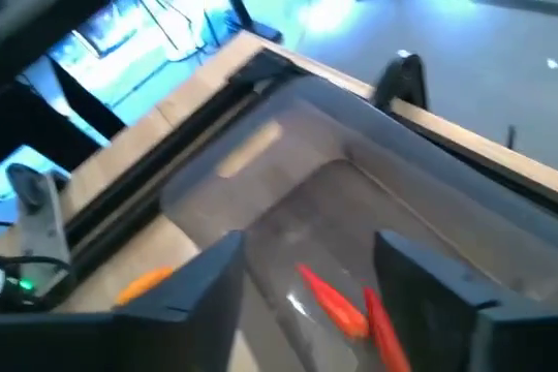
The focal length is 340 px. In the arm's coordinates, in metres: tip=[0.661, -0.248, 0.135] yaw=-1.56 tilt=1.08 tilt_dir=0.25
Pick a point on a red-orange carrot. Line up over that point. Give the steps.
Red-orange carrot: at (382, 334)
Going straight down, the gripper lands at: (384, 336)
Offset right in the image ≈ -0.001 m
Offset up in the image ≈ 0.001 m
Image right, in the arm's axes = (cos(yaw), sin(yaw)) = (cos(-1.56), sin(-1.56)) = (0.011, -1.000)
Image up, in the arm's axes = (-sin(yaw), cos(yaw)) = (1.000, 0.011)
Move = offset right × image right + offset up × image up = -0.001 × (0.011, -1.000) + 0.001 × (1.000, 0.011) = (0.001, 0.001) m
Goal = tip + move = (0.661, -0.248) + (0.001, 0.001) = (0.662, -0.247) m
Distance to move = √(0.001² + 0.001²) = 0.001 m
Lined up before moving (within 0.02 m)? 0.001 < 0.02, so yes
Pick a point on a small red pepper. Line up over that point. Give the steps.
Small red pepper: at (347, 318)
Going straight down, the gripper lands at: (384, 336)
Offset right in the image ≈ -0.021 m
Offset up in the image ≈ 0.013 m
Image right, in the arm's axes = (cos(yaw), sin(yaw)) = (cos(-1.56), sin(-1.56)) = (0.011, -1.000)
Image up, in the arm's axes = (-sin(yaw), cos(yaw)) = (1.000, 0.011)
Move = offset right × image right + offset up × image up = -0.021 × (0.011, -1.000) + 0.013 × (1.000, 0.011) = (0.013, 0.021) m
Goal = tip + move = (0.661, -0.248) + (0.013, 0.021) = (0.674, -0.227) m
Distance to move = √(0.013² + 0.021²) = 0.025 m
Lined up before moving (within 0.02 m)? 0.025 ≥ 0.02, so no
